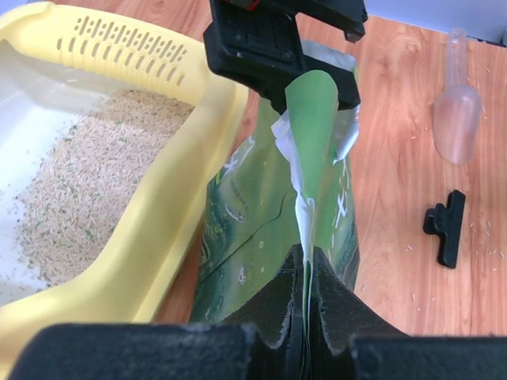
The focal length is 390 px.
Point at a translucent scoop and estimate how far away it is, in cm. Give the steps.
Position in the image: (458, 103)
Edges: (442, 93), (480, 100)
Apparent span = √((480 - 442)² + (100 - 93)²) = 39 px
Physical span ≈ 5.0 cm
Depth = focal length · physical span / apparent span = 390 · 5.0 / 39 = 50.0 cm
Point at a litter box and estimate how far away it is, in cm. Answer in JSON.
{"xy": [21, 76], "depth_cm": 42.2}
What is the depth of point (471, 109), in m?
0.508
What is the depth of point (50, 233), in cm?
39.6
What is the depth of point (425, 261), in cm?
44.1
